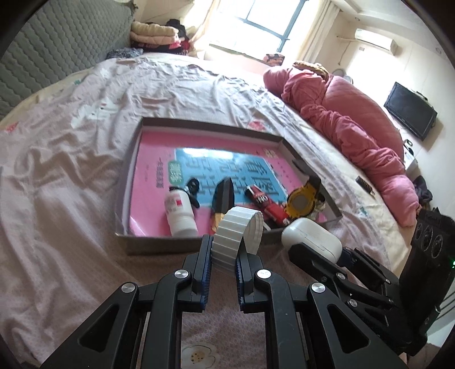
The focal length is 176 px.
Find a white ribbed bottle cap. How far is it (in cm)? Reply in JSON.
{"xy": [237, 230], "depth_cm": 10.2}
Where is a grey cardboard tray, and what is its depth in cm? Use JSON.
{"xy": [159, 244], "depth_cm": 13.8}
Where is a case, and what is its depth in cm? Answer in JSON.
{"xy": [311, 240], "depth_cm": 12.1}
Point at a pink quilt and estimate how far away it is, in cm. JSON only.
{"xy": [355, 119], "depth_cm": 67.0}
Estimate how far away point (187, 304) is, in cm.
6.4
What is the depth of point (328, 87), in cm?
77.4
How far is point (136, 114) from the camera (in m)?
0.320
